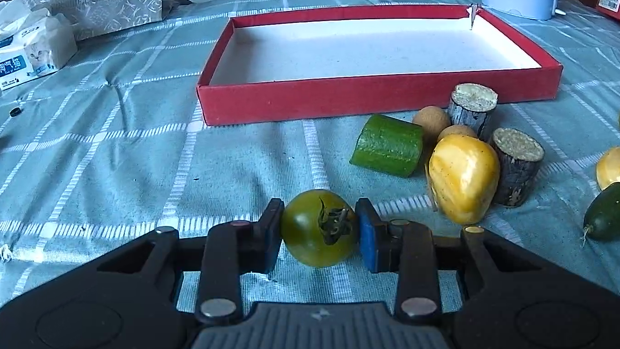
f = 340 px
- Is the green tomato at (319, 230) over 50 mm across?
- No.
- In the wrist camera image, does the tissue pack need to be moved right or left to be at the red tray at (322, 62)?
- Right.
- Does the green tomato at (319, 230) lie farther from the camera than the red tray at (322, 62), or closer to it?
- Closer.
- Seen from the wrist camera, is moving the green tomato at (319, 230) toward the tissue pack a move to the right or to the left?
- Left.
- In camera depth, does carrying the green tomato at (319, 230) to the tissue pack take it farther from the lens or closer to the lens?
- Farther.
